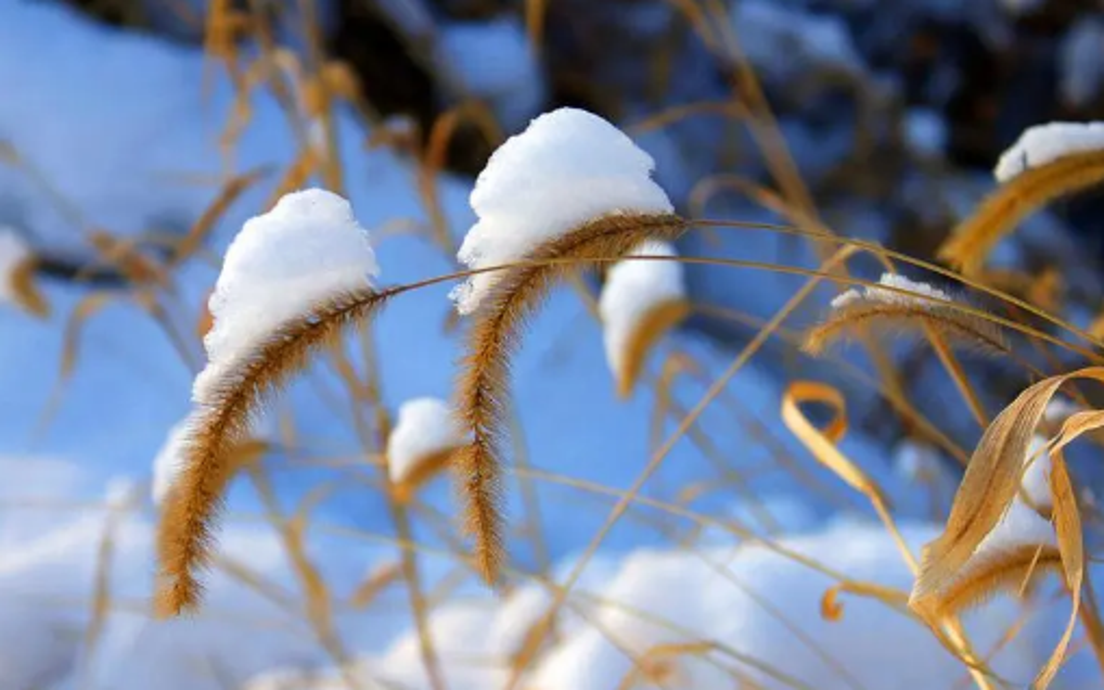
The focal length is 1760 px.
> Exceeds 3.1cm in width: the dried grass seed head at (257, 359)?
no
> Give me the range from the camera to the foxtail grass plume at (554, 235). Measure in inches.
That's 10in.
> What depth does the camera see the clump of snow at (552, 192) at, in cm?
The camera is 26cm from the clump of snow at (552, 192).
